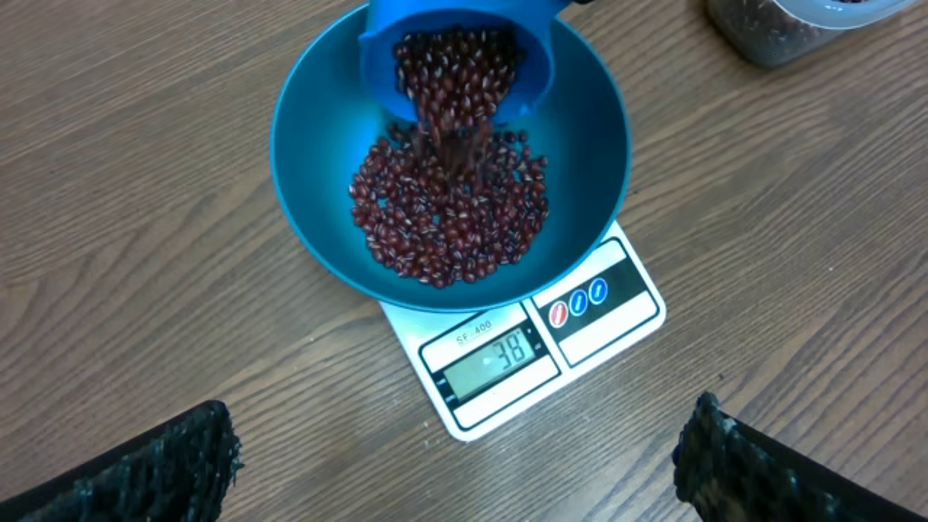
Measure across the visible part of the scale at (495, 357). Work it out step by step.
Physical span: about 15.1 cm
Opposite edges: (419, 376), (638, 260)
Span in the image = sqrt((638 - 419)^2 + (376 - 260)^2) = 248 px
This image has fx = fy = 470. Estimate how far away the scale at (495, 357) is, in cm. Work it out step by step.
Distance = focal length * physical span / span in the image = 470 * 15.1 / 248 = 28.6 cm
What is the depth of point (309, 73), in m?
0.234
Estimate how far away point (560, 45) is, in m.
0.243
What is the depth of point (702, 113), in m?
0.342
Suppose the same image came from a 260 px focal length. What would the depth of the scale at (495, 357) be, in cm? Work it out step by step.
Distance = focal length * physical span / span in the image = 260 * 15.1 / 248 = 15.8 cm
